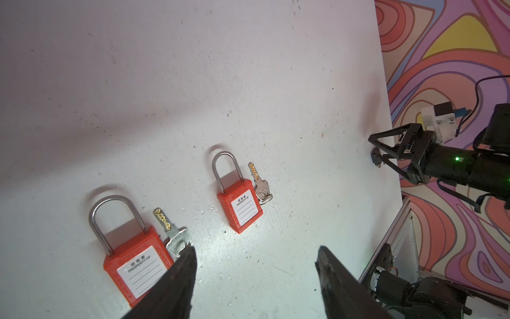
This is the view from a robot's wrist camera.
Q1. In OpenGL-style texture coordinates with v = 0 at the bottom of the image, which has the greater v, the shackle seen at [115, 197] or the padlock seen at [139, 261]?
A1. The shackle

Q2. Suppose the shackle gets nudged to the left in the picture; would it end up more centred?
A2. No

